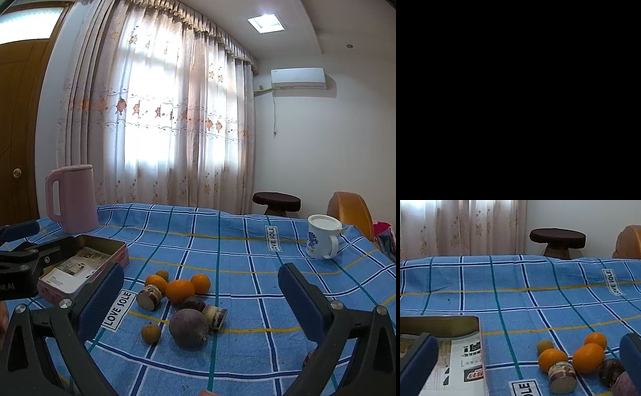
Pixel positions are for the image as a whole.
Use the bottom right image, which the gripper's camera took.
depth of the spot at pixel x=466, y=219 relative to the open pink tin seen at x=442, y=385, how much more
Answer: Just about 130.3 centimeters.
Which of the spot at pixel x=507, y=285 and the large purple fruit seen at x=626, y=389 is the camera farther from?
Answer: Probably the spot at pixel x=507, y=285.
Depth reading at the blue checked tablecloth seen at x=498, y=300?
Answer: That's 47.5 centimeters.
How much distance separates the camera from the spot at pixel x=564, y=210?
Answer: Its depth is about 245.8 centimeters.
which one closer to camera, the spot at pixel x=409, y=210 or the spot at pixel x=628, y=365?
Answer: It looks like the spot at pixel x=628, y=365 is nearer.
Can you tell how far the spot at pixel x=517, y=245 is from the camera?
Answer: 253.1 centimeters or so.
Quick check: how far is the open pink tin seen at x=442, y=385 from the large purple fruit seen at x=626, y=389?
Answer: Straight line: 22.4 centimeters.
